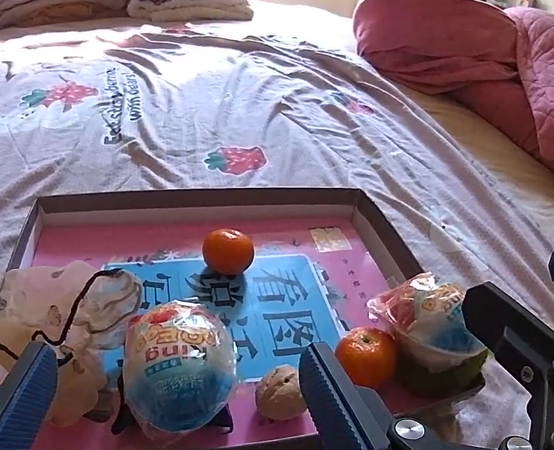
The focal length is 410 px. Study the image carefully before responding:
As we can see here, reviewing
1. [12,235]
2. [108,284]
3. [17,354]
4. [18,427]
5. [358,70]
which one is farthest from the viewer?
[358,70]

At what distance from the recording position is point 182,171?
1.379 ft

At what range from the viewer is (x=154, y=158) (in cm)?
42.2

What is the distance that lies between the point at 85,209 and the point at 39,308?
0.182m

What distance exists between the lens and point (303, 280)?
0.319 meters

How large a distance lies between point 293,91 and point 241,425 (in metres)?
0.532

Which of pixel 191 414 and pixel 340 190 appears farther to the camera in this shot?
pixel 340 190

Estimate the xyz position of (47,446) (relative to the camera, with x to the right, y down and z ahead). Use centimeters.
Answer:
(-11.8, 12.1, 17.0)

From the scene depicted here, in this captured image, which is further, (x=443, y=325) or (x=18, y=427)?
(x=443, y=325)

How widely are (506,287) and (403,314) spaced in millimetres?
197

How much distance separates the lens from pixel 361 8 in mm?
864

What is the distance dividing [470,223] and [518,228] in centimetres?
6.8

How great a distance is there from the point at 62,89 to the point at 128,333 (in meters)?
0.500

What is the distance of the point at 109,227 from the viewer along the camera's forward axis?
32.6 centimetres

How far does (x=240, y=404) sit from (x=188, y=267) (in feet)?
0.400

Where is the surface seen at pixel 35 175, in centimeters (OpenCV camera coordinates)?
(-24.2, -5.3, 35.8)

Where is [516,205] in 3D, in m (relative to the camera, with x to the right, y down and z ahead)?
(0.331, -0.029, 0.487)

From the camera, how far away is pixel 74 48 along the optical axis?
0.690 m

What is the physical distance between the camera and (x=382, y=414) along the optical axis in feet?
0.280

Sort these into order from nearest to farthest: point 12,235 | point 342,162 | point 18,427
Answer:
point 18,427, point 12,235, point 342,162

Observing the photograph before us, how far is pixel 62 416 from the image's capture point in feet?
0.554

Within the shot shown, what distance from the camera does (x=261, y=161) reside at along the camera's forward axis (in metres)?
0.461

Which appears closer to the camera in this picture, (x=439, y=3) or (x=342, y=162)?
(x=342, y=162)
